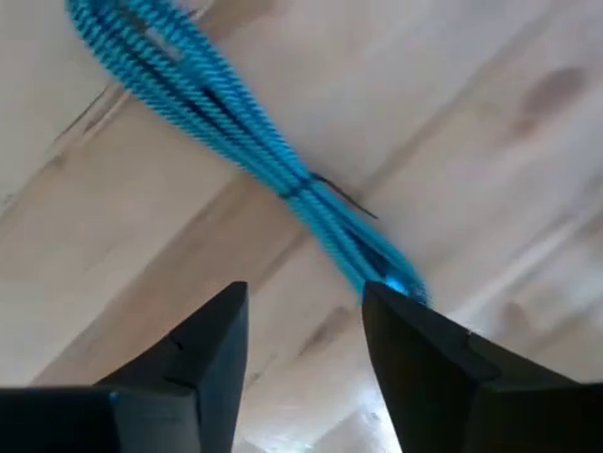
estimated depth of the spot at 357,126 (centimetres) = 15
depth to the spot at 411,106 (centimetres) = 15
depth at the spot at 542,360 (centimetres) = 23
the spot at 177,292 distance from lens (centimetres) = 16
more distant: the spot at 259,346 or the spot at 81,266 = spot at 259,346
